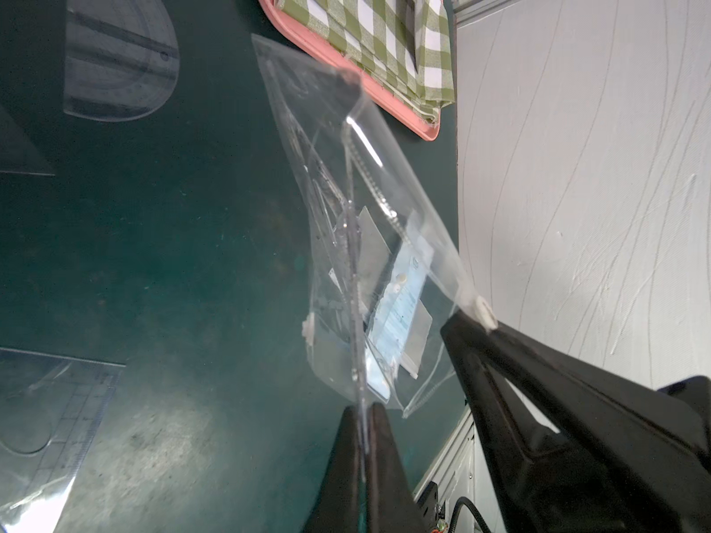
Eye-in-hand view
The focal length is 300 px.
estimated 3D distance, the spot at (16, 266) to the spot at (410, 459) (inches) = 17.7
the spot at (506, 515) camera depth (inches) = 4.2
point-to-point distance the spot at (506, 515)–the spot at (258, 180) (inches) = 8.6
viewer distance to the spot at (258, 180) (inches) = 8.6
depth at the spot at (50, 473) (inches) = 5.6
